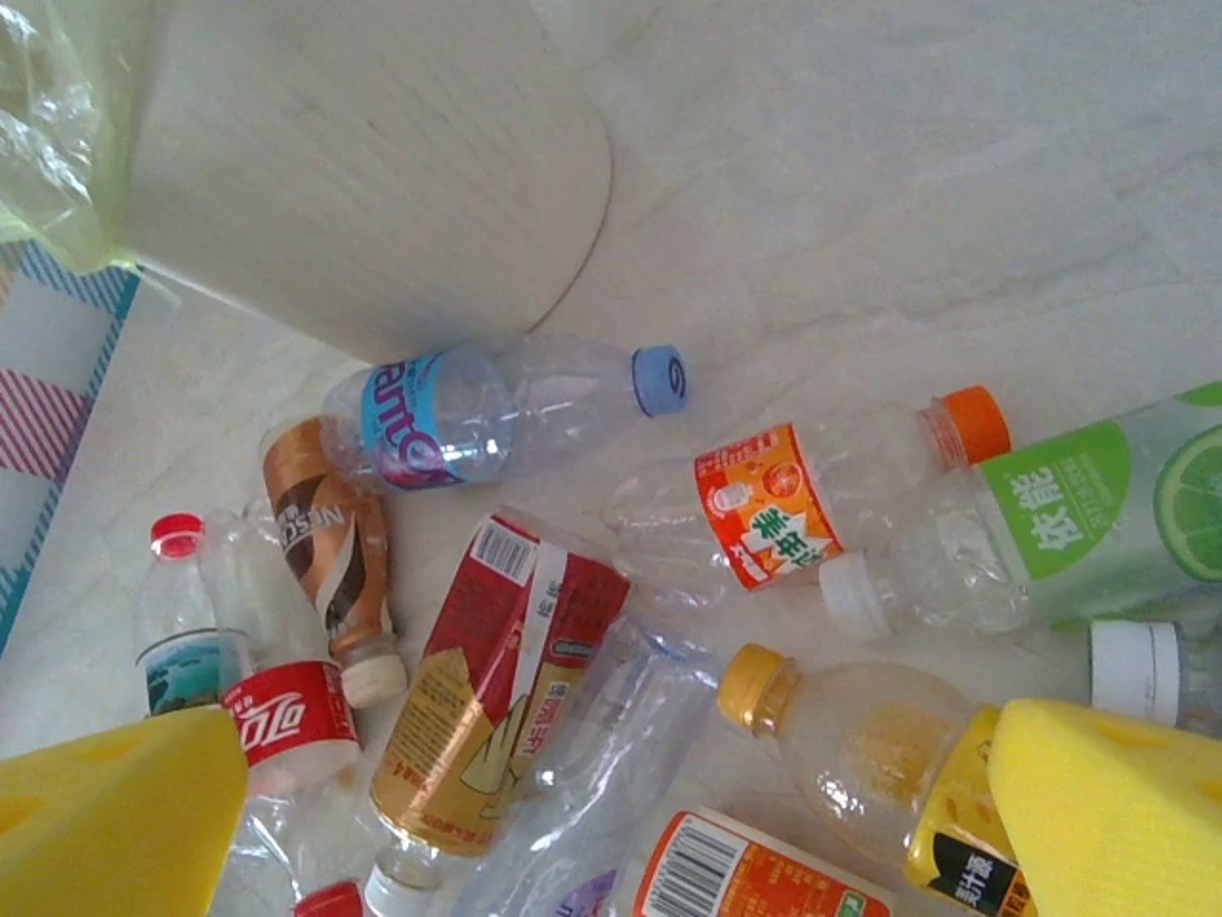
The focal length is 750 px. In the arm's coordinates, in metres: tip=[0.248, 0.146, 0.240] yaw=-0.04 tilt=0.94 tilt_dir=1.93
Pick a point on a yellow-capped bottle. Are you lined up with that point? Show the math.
Yellow-capped bottle: at (850, 746)
Going straight down, the gripper lands at: (872, 752)
Offset right in the image ≈ -0.007 m
Offset up in the image ≈ 0.002 m
Image right, in the arm's axes = (cos(yaw), sin(yaw)) = (cos(-0.04), sin(-0.04)) = (0.999, -0.040)
Image up, in the arm's axes = (-sin(yaw), cos(yaw)) = (0.040, 0.999)
Move = offset right × image right + offset up × image up = -0.007 × (0.999, -0.040) + 0.002 × (0.040, 0.999) = (-0.007, 0.002) m
New position = tip + move = (0.248, 0.146) + (-0.007, 0.002) = (0.241, 0.148) m
Distance to move = √((-0.007)² + 0.002²) = 0.007 m
Lined up (within 0.02 m)? 0.007 < 0.02, so yes
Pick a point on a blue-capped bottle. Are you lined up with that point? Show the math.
Blue-capped bottle: at (501, 407)
Going straight down, the gripper lands at: (872, 752)
Offset right in the image ≈ -0.149 m
Offset up in the image ≈ 0.154 m
Image right, in the arm's axes = (cos(yaw), sin(yaw)) = (cos(-0.04), sin(-0.04)) = (0.999, -0.040)
Image up, in the arm's axes = (-sin(yaw), cos(yaw)) = (0.040, 0.999)
Move = offset right × image right + offset up × image up = -0.149 × (0.999, -0.040) + 0.154 × (0.040, 0.999) = (-0.143, 0.160) m
New position = tip + move = (0.248, 0.146) + (-0.143, 0.160) = (0.105, 0.306) m
Distance to move = √((-0.143)² + 0.160²) = 0.215 m
Lined up (within 0.02 m)? 0.215 ≥ 0.02, so no
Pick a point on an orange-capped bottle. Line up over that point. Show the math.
Orange-capped bottle: at (802, 501)
Going straight down, the gripper lands at: (872, 752)
Offset right in the image ≈ -0.013 m
Offset up in the image ≈ 0.086 m
Image right, in the arm's axes = (cos(yaw), sin(yaw)) = (cos(-0.04), sin(-0.04)) = (0.999, -0.040)
Image up, in the arm's axes = (-sin(yaw), cos(yaw)) = (0.040, 0.999)
Move = offset right × image right + offset up × image up = -0.013 × (0.999, -0.040) + 0.086 × (0.040, 0.999) = (-0.010, 0.086) m
New position = tip + move = (0.248, 0.146) + (-0.010, 0.086) = (0.238, 0.232) m
Distance to move = √((-0.010)² + 0.086²) = 0.087 m
Lined up already (within 0.02 m)? 0.087 ≥ 0.02, so no
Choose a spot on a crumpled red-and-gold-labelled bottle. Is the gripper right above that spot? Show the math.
Crumpled red-and-gold-labelled bottle: at (493, 669)
Going straight down, the gripper lands at: (872, 752)
Offset right in the image ≈ -0.143 m
Offset up in the image ≈ 0.033 m
Image right, in the arm's axes = (cos(yaw), sin(yaw)) = (cos(-0.04), sin(-0.04)) = (0.999, -0.040)
Image up, in the arm's axes = (-sin(yaw), cos(yaw)) = (0.040, 0.999)
Move = offset right × image right + offset up × image up = -0.143 × (0.999, -0.040) + 0.033 × (0.040, 0.999) = (-0.142, 0.039) m
New position = tip + move = (0.248, 0.146) + (-0.142, 0.039) = (0.106, 0.185) m
Distance to move = √((-0.142)² + 0.039²) = 0.147 m
Lined up (within 0.02 m)? 0.147 ≥ 0.02, so no
